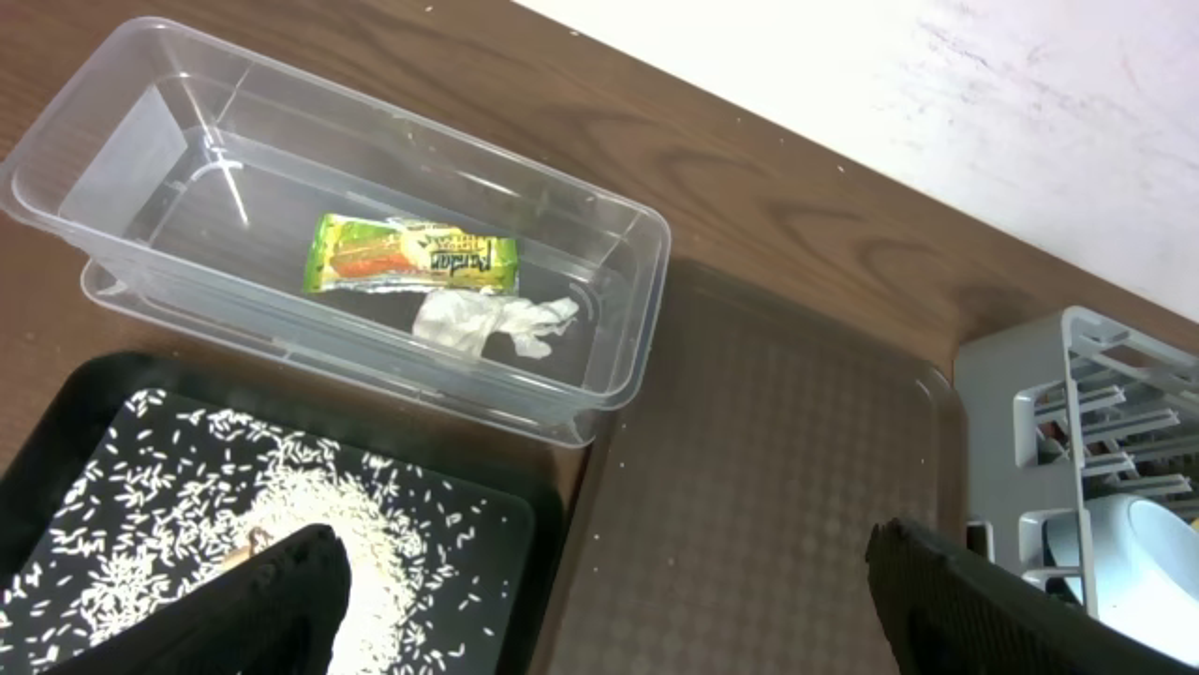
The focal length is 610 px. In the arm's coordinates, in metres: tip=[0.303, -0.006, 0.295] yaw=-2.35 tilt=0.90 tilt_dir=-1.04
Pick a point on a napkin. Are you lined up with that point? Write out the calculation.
Napkin: pixel (491, 323)
Spot straight below the gripper: (441, 582)
Offset right in the picture ≈ 0.013 m
Offset up in the picture ≈ 0.159 m
Picture right, in the arm's axes = (cos(yaw), sin(yaw)) = (cos(-2.35), sin(-2.35)) = (-0.703, -0.711)
Picture up, in the arm's axes = (-sin(yaw), cos(yaw)) = (0.711, -0.703)
Move = offset right × picture right + offset up × picture up = 0.013 × (-0.703, -0.711) + 0.159 × (0.711, -0.703) = (0.104, -0.121) m
New position = tip + move = (0.303, -0.006) + (0.104, -0.121) = (0.407, -0.127) m
Distance to move = √(0.104² + (-0.121)²) = 0.160 m
Lined up (within 0.02 m)? 0.160 ≥ 0.02, so no
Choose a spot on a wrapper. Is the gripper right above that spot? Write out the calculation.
Wrapper: pixel (414, 259)
Spot straight below the gripper: (441, 582)
Offset right in the picture ≈ -0.042 m
Offset up in the picture ≈ 0.202 m
Picture right, in the arm's axes = (cos(yaw), sin(yaw)) = (cos(-2.35), sin(-2.35)) = (-0.703, -0.711)
Picture up, in the arm's axes = (-sin(yaw), cos(yaw)) = (0.711, -0.703)
Move = offset right × picture right + offset up × picture up = -0.042 × (-0.703, -0.711) + 0.202 × (0.711, -0.703) = (0.173, -0.112) m
New position = tip + move = (0.303, -0.006) + (0.173, -0.112) = (0.476, -0.118) m
Distance to move = √(0.173² + (-0.112)²) = 0.206 m
Lined up (within 0.02 m)? 0.206 ≥ 0.02, so no
